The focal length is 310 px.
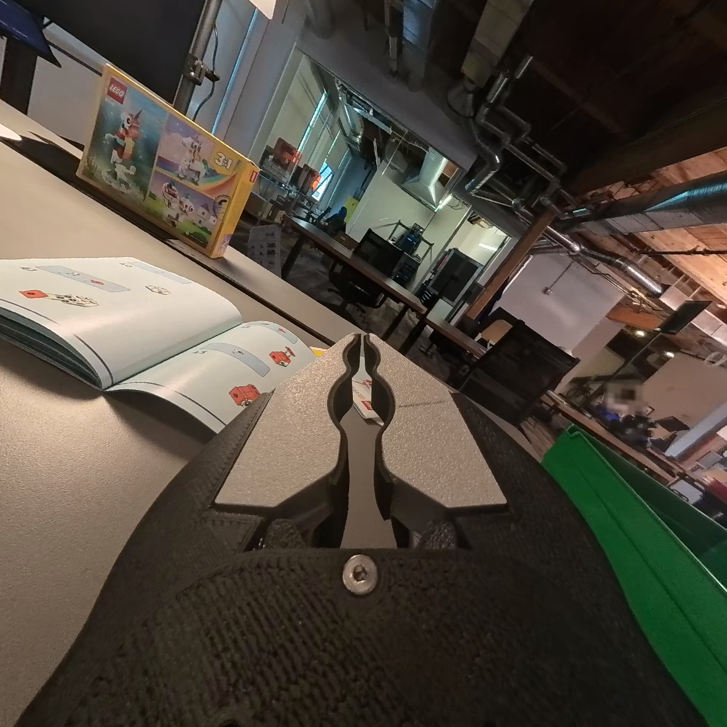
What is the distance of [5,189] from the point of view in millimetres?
289

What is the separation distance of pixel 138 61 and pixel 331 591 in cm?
229.2

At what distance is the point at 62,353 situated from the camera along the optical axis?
0.541 ft

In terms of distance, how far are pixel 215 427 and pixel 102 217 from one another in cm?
35.1

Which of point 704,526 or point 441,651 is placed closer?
point 441,651

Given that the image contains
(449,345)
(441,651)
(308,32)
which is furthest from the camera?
(308,32)

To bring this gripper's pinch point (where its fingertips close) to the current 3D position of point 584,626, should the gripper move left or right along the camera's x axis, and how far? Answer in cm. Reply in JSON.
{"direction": "right", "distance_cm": 3.3}

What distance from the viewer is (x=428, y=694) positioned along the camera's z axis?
0.039m

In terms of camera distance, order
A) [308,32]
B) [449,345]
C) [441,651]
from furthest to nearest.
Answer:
[308,32] > [449,345] > [441,651]

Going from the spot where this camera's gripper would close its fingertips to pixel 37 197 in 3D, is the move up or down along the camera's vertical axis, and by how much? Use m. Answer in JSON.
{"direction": "up", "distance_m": 0.156}

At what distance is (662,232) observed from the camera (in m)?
4.235

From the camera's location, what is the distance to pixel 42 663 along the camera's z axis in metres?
0.088

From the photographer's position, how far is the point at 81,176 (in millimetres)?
408

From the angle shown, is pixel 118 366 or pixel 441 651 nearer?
pixel 441 651

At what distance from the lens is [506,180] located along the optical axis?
189.43 inches

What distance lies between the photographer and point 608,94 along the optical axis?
303.1 centimetres

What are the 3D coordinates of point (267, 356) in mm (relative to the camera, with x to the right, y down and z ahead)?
(-83, -6, 266)

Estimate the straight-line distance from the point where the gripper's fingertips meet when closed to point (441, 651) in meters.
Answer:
0.124

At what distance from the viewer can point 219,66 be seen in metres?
3.837

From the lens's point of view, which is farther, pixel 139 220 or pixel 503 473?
pixel 139 220

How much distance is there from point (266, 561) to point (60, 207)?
448 millimetres

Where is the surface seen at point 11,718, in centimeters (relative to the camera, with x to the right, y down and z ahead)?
(-9.1, 9.1, 7.8)

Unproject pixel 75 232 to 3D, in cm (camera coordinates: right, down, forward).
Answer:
(-27.9, -12.7, 29.6)

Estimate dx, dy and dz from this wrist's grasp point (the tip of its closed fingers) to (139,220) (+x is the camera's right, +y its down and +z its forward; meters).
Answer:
(-0.302, -0.181, 0.260)

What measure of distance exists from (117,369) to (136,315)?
0.171 feet

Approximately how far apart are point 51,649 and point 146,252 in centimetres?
36.3

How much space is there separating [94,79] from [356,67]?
3045mm
